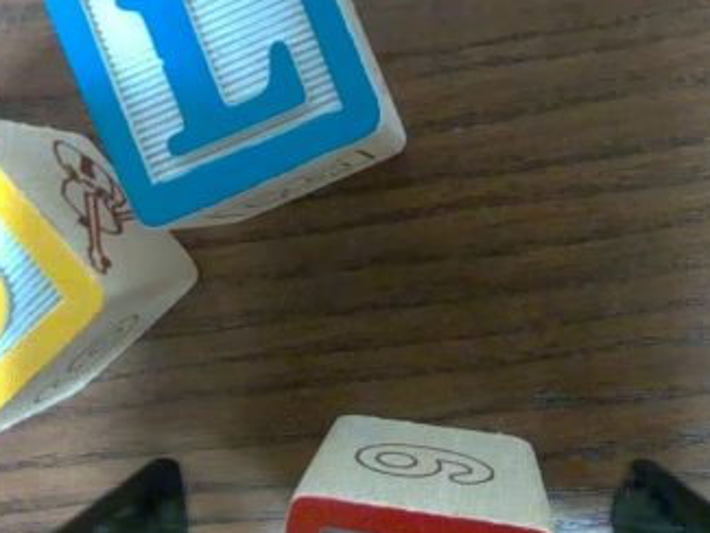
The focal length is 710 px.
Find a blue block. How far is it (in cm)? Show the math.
Pixel: (210, 36)
Edges: (94, 115), (350, 4)
Size in the image = √((350 - 94)² + (115 - 4)²) = 279 px
Physical size ≈ 3.0 cm
Depth = focal length · physical size / size in the image = 710 · 3.0 / 279 = 7.6 cm
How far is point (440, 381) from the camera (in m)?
0.11
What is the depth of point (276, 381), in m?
0.11
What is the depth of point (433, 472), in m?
0.09
